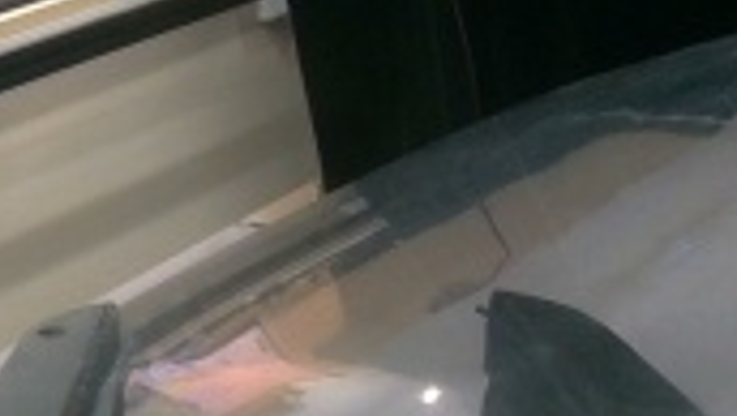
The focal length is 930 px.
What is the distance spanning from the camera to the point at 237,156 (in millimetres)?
1767

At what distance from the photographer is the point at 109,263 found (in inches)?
62.30

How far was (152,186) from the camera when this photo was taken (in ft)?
5.34

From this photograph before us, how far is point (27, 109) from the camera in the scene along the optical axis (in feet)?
4.69

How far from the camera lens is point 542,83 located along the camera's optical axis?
1.54 meters

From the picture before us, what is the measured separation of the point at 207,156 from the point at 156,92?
16.6 cm

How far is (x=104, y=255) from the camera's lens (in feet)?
5.17

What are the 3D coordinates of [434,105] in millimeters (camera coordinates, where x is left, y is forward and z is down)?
(-94, 1497, -154)

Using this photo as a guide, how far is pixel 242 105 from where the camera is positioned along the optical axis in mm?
1760

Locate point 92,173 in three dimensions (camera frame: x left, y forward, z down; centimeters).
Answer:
(46.6, 153.4, -6.0)

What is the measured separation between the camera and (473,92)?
4.900 feet

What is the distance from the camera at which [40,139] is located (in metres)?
1.45

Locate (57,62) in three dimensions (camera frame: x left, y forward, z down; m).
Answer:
(0.357, 1.053, -0.168)
